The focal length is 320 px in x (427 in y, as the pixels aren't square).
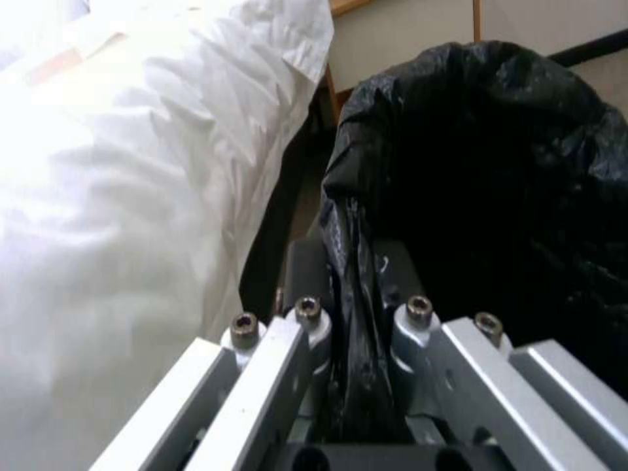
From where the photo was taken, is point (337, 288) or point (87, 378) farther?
point (87, 378)

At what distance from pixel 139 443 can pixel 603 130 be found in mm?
218

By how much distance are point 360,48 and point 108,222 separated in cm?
76.9

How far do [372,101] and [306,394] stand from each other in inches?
3.73

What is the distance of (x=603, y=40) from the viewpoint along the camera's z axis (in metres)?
1.093

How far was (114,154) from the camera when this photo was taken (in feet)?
0.887

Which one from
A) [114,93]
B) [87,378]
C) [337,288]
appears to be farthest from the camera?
[114,93]

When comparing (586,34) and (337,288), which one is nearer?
(337,288)

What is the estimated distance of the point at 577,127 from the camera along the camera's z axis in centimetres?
16.2

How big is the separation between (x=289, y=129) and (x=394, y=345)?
1.972 feet

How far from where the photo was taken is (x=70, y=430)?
191mm

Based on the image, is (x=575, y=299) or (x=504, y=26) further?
(x=504, y=26)

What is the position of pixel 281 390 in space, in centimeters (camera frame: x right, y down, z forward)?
(-0.7, 2.7, 7.5)

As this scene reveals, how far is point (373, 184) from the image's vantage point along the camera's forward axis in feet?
0.414

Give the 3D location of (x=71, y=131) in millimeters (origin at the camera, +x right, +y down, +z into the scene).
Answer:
(-189, -61, 252)

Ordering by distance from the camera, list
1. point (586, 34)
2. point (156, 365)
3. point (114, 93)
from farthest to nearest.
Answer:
1. point (586, 34)
2. point (114, 93)
3. point (156, 365)

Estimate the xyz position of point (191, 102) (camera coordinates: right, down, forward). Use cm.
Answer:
(-14.5, -12.0, 38.5)

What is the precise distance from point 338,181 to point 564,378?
7.9 cm

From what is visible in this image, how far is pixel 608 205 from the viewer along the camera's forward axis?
16.3cm

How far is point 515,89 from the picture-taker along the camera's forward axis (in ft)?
0.512

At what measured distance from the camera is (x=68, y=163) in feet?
0.775

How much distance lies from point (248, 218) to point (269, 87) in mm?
207

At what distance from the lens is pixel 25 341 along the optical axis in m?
0.179
